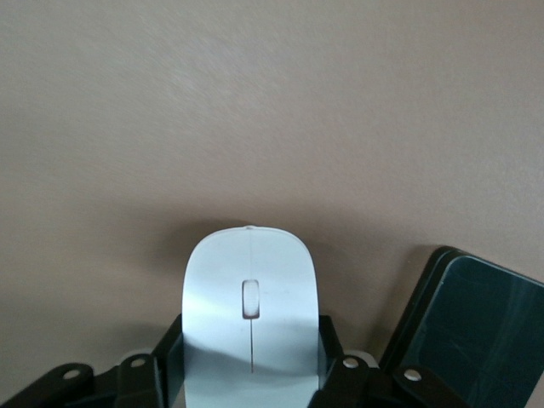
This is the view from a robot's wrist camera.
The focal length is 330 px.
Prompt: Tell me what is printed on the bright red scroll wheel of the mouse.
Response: The scroll wheel isn't red; it is pale grey or white, and no print is visible on it.

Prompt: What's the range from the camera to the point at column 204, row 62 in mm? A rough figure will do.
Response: 147 millimeters

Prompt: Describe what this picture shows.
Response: A white computer mouse sits between black gripper parts on a plain beige surface, with a dark, flat, glossy rounded-corner object at the right edge.

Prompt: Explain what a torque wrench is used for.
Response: A torque wrench is used to tighten a nut or bolt to a specific torque.

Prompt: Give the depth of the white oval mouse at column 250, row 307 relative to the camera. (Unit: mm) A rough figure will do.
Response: 138 millimeters

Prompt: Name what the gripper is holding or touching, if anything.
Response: Apparently a white computer mouse

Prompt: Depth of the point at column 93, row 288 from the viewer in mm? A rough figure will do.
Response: 160 millimeters

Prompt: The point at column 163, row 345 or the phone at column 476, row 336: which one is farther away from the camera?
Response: The phone at column 476, row 336

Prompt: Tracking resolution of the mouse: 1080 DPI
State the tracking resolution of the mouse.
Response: The mouse's tracking resolution is 1080 DPI.

